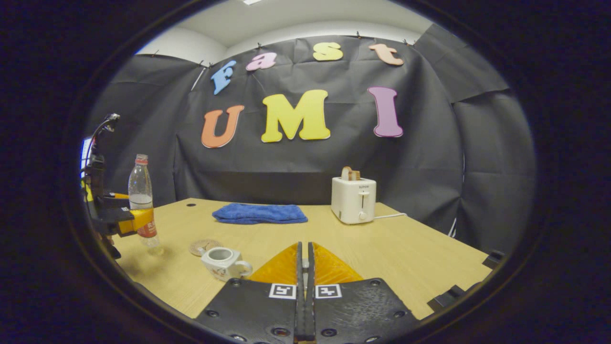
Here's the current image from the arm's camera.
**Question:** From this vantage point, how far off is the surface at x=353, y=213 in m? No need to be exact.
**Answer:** About 0.50 m

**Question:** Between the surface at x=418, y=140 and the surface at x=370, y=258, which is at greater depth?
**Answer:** The surface at x=418, y=140

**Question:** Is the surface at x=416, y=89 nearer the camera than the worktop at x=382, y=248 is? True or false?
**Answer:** False

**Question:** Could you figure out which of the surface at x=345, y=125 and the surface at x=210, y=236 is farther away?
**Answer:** The surface at x=345, y=125

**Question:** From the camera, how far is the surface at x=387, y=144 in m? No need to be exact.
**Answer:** About 0.65 m

